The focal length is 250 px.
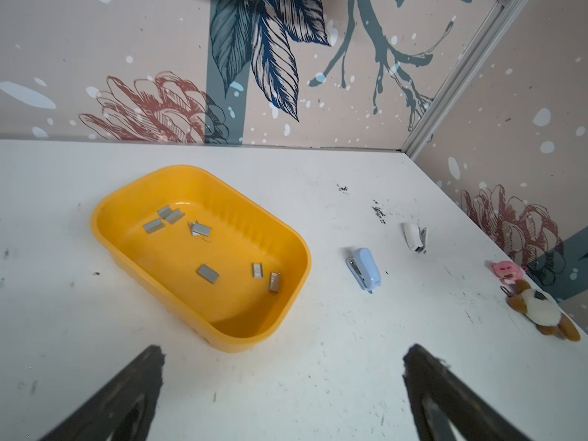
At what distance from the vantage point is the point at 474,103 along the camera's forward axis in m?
0.67

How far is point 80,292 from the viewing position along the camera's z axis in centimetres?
26.9

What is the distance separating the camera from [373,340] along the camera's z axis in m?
0.35

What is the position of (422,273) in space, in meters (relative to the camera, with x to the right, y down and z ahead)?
(0.232, 0.090, 0.465)

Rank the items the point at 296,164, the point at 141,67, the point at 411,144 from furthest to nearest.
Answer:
the point at 411,144
the point at 296,164
the point at 141,67

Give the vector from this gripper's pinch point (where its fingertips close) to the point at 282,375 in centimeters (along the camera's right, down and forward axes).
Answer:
(-0.8, 11.5, 18.9)

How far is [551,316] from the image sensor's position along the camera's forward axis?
45.5 centimetres

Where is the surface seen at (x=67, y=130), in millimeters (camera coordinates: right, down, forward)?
(-411, -152, 426)

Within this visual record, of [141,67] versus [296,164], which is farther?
[296,164]

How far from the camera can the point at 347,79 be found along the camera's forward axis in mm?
594

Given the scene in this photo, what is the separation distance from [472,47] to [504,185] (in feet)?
1.10

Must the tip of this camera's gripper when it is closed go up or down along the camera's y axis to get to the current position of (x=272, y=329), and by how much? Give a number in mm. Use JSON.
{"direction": "down", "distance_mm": 51}

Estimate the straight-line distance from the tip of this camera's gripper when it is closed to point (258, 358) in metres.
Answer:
0.22

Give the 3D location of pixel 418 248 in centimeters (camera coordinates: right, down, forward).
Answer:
(24.0, 5.1, 49.8)

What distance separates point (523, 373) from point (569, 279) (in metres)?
0.30

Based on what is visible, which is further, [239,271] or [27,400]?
[239,271]

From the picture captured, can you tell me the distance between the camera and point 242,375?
0.887 ft

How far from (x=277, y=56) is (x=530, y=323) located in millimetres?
665

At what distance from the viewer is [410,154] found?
839 mm

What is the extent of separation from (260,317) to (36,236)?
0.29 metres

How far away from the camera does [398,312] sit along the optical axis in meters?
0.39

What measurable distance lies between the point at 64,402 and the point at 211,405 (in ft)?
0.42

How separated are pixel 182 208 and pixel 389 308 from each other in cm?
35.3

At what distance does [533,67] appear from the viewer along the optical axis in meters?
0.56

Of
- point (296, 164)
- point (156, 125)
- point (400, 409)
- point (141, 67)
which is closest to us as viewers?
point (400, 409)

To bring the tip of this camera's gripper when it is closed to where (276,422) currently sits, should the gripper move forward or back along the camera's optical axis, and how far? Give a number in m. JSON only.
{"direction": "forward", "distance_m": 0.160}
